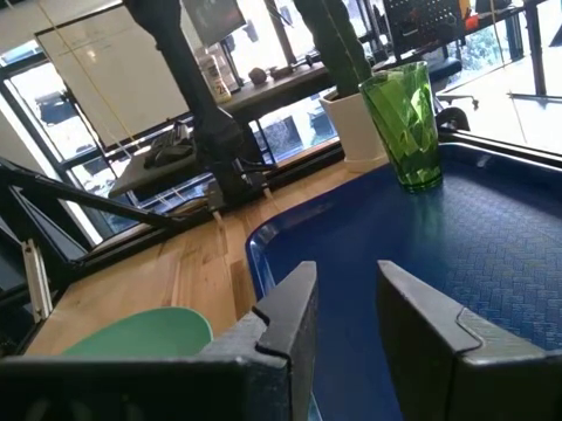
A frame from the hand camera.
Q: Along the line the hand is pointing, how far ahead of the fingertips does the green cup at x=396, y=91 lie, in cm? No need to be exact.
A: around 41cm
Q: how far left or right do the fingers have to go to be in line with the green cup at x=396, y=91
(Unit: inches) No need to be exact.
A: right 4in
